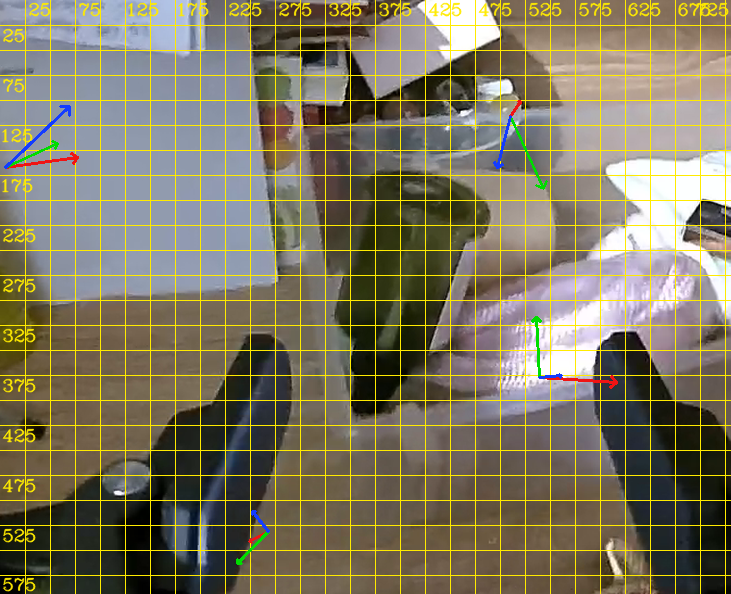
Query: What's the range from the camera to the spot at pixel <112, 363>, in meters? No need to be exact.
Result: 0.29
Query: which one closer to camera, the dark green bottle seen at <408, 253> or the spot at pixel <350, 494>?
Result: dark green bottle seen at <408, 253>
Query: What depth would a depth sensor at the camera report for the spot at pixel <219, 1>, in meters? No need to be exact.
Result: 0.22
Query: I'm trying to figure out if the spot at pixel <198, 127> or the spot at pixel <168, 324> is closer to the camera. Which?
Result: spot at pixel <198, 127>
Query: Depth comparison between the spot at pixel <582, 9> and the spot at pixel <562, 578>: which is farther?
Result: spot at pixel <582, 9>
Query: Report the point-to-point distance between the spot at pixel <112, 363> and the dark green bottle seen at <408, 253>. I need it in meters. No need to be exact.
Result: 0.16
